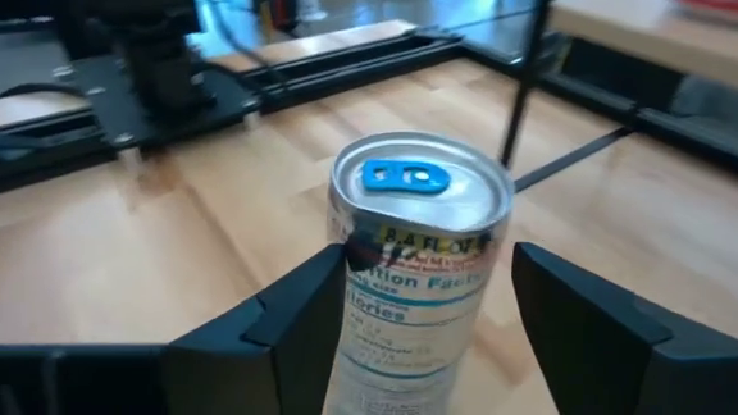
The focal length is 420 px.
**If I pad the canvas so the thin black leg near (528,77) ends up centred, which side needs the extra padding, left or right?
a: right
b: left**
a

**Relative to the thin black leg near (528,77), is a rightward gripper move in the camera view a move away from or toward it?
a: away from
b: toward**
b

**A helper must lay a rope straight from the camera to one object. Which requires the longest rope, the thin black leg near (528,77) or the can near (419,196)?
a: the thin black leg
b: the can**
a

